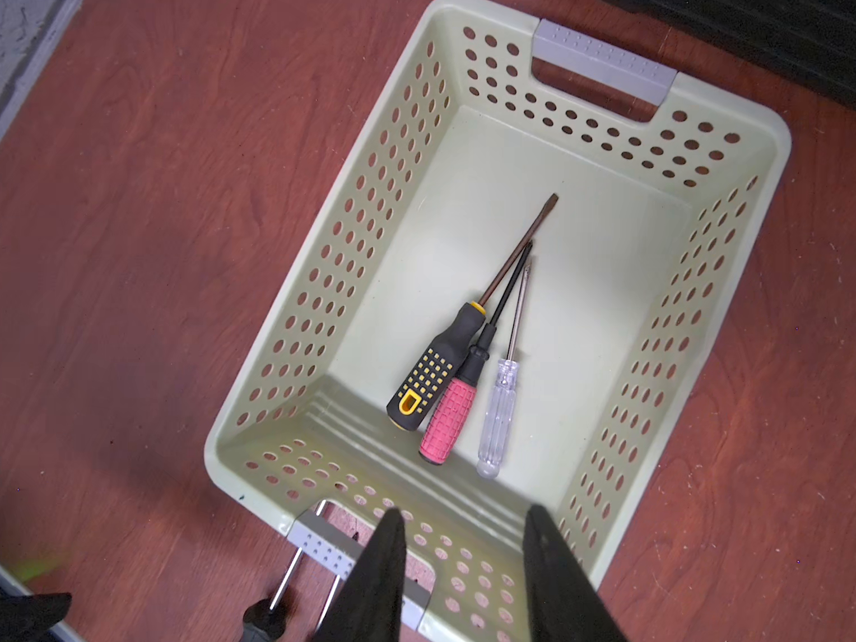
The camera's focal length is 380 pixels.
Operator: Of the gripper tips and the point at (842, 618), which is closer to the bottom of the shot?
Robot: the point at (842, 618)
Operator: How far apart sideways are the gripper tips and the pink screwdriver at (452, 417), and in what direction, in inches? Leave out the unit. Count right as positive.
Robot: -0.6
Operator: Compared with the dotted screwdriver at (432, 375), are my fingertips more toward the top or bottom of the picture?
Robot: bottom
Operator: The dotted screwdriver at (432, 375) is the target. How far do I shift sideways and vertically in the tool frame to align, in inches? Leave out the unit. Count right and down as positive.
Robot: (-1.1, 2.3)
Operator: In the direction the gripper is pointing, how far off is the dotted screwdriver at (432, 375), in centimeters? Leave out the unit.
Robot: 14.8
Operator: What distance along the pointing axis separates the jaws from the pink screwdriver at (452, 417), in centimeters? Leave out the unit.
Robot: 13.7
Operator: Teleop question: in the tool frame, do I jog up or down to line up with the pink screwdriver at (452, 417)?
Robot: down
